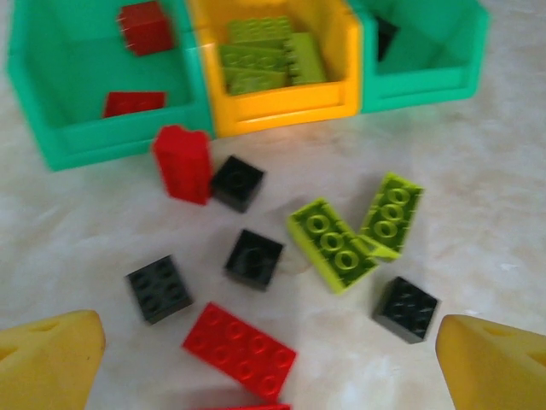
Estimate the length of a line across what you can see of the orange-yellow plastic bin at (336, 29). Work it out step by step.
Physical span ≈ 12.2 cm
Edges: (204, 68), (361, 42)
Span in pixels = √((361 - 204)² + (68 - 42)²) = 159 px
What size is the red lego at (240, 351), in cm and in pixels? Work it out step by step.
Physical span ≈ 6.1 cm
Edges: (195, 324), (285, 378)
Span in pixels = √((285 - 195)² + (378 - 324)²) = 105 px
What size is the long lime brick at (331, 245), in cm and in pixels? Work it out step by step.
Physical span ≈ 6.4 cm
Edges: (302, 208), (358, 280)
Span in pixels = √((358 - 302)² + (280 - 208)²) = 91 px
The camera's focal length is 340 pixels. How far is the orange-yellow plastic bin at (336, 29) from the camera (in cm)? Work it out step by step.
Depth = focal length · physical span / span in pixels = 340 · 12.2 / 159 = 26.1 cm
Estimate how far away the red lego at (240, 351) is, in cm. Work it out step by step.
Depth = focal length · physical span / span in pixels = 340 · 6.1 / 105 = 19.8 cm
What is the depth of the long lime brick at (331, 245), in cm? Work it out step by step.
Depth = focal length · physical span / span in pixels = 340 · 6.4 / 91 = 23.9 cm
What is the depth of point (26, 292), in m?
0.220
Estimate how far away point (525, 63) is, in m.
0.379
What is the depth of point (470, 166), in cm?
30.3
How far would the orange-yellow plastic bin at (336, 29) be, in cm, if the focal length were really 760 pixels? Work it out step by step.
Depth = focal length · physical span / span in pixels = 760 · 12.2 / 159 = 58.3 cm
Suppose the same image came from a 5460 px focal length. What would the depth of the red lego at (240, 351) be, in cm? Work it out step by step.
Depth = focal length · physical span / span in pixels = 5460 · 6.1 / 105 = 317.2 cm
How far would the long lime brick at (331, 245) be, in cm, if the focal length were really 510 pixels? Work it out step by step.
Depth = focal length · physical span / span in pixels = 510 · 6.4 / 91 = 35.9 cm
